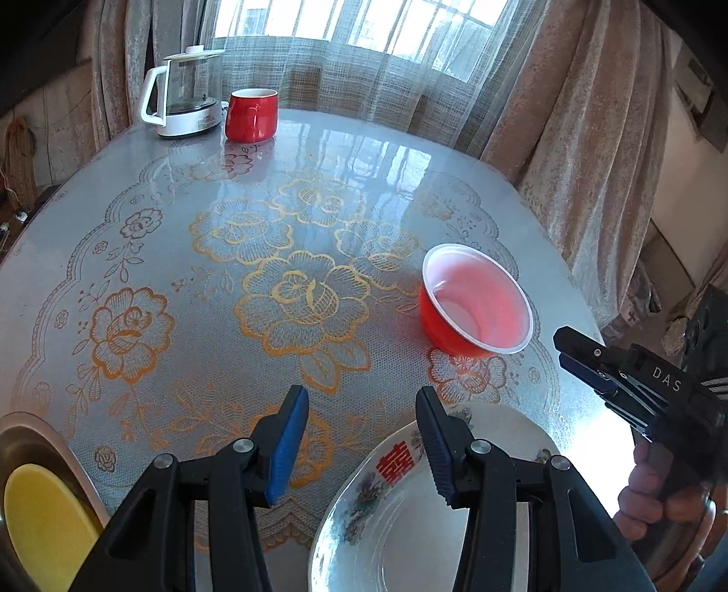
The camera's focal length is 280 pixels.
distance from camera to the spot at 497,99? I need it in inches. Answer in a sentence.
In this image, the depth of the spot at 497,99 is roughly 24.3 inches.
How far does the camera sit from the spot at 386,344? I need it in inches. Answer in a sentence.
In camera coordinates, the spot at 386,344 has a depth of 9.1 inches.
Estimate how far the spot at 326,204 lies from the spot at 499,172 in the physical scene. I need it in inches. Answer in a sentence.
The spot at 499,172 and the spot at 326,204 are 23.3 inches apart.
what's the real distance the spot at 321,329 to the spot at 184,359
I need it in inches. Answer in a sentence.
The distance separating the spot at 321,329 and the spot at 184,359 is roughly 4.4 inches.
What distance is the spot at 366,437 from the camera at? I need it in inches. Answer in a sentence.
The z-distance from the camera to the spot at 366,437 is 7.2 inches.
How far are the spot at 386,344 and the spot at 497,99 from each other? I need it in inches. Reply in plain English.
Straight-line distance, the spot at 386,344 to the spot at 497,99: 36.6 inches.
